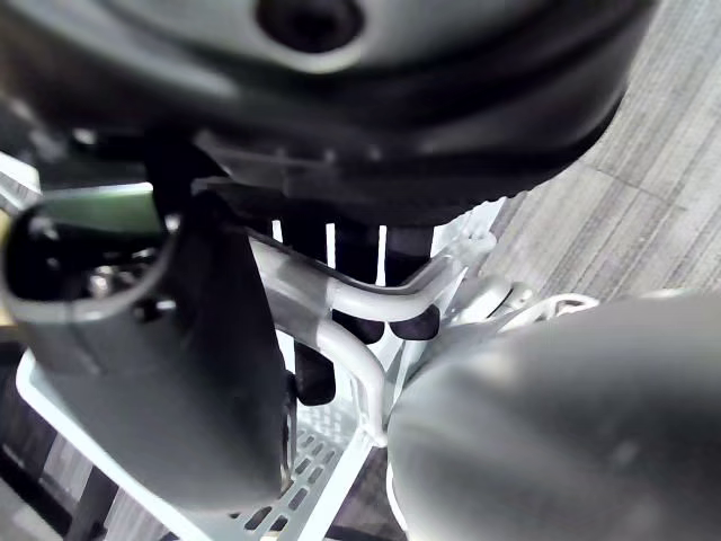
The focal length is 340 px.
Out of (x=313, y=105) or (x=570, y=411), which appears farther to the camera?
(x=570, y=411)

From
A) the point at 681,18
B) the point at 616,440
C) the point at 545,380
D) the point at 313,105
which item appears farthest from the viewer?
the point at 681,18

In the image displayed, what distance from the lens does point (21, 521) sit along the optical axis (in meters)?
0.741

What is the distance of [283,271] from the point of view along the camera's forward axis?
86mm

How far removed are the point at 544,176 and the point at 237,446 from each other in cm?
7.9

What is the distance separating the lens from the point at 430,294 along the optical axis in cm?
9.7

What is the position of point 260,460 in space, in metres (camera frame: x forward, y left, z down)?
(0.074, 0.023, 0.040)

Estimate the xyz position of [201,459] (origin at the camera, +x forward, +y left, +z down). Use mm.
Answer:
(65, 32, 35)

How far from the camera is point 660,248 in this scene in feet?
1.706

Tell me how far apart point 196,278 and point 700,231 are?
699mm

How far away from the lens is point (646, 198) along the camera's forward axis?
0.517 m

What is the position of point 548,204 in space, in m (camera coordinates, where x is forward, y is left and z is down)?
(0.543, -0.288, -0.113)

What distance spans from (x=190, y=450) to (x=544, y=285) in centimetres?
59.0

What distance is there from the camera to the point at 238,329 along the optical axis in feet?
0.197

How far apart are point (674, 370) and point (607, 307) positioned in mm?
26

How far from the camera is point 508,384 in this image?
0.328ft

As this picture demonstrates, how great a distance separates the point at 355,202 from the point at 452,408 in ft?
0.257

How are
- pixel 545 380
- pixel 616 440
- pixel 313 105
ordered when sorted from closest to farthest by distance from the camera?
pixel 313 105
pixel 616 440
pixel 545 380

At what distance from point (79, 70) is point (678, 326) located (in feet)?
0.411

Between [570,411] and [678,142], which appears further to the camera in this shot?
[678,142]

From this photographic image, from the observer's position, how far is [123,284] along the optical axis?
4.7cm

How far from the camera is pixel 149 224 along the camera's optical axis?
4.8 centimetres

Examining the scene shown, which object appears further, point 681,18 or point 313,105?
point 681,18
